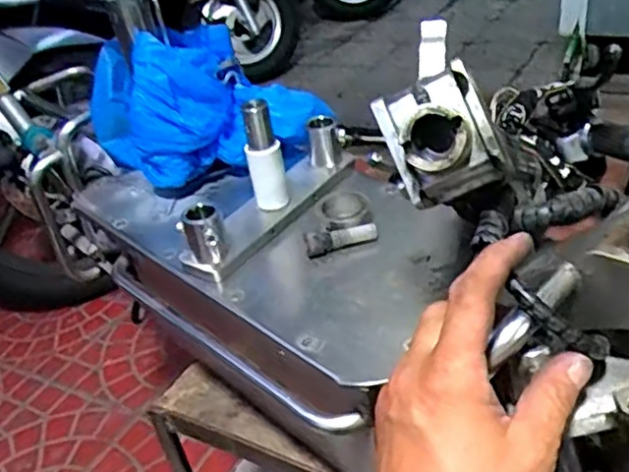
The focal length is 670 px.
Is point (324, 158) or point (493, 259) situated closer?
point (493, 259)

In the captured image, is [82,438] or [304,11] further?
[304,11]

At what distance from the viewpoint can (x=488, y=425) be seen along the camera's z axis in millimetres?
313

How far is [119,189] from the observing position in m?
0.766

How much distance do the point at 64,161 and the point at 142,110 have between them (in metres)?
0.211

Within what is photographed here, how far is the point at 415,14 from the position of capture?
2.751 meters

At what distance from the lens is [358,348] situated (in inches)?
19.00

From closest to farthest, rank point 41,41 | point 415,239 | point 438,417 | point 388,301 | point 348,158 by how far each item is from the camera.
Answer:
point 438,417
point 388,301
point 415,239
point 348,158
point 41,41

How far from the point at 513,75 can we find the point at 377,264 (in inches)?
68.63

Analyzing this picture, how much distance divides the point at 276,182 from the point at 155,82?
14.7 centimetres

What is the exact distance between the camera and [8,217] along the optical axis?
1.609 meters

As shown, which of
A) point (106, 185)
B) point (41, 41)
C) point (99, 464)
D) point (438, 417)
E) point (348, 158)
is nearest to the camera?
point (438, 417)

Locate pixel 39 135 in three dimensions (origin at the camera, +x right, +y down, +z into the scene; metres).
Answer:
(-0.348, -0.128, 0.852)

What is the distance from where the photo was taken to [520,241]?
35.0 centimetres

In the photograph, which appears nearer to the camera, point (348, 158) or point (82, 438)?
point (348, 158)

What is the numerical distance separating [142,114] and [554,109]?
46.9 cm

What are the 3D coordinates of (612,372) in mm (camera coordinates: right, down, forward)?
(173, 79, 389)

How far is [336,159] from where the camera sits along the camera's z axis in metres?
0.687

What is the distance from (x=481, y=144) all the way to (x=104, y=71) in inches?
18.07

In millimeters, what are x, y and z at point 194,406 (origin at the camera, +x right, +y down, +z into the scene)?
(-122, 174, 684)

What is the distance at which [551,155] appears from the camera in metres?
0.774

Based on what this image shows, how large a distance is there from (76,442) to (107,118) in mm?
708

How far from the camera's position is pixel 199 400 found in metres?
0.695
